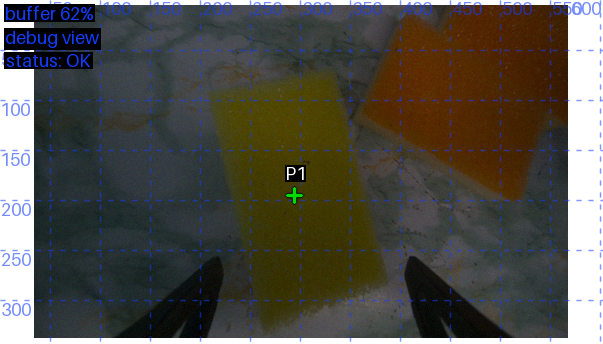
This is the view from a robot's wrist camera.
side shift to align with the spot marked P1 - left: 0.3 inches
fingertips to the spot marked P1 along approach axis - 0.8 inches
